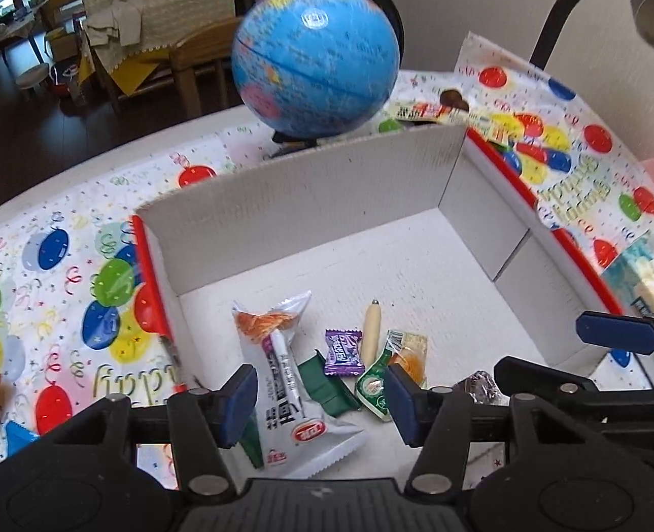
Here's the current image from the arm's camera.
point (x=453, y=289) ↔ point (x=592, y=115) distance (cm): 36.0
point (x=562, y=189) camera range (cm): 41.3
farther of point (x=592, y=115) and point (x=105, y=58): point (x=105, y=58)
